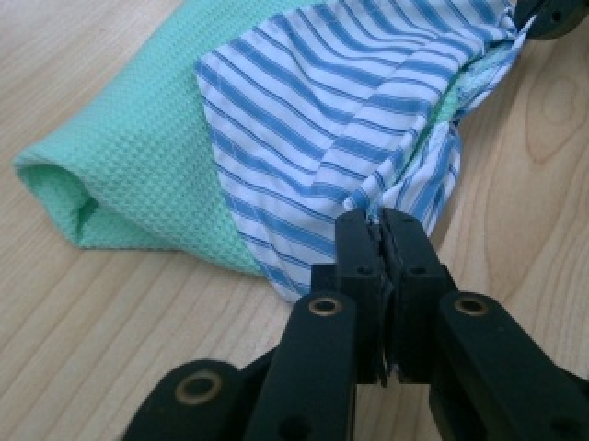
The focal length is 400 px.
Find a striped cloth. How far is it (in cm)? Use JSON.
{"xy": [332, 87], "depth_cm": 15.0}
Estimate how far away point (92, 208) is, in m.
0.138
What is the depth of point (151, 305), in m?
0.128
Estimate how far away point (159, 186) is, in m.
0.125
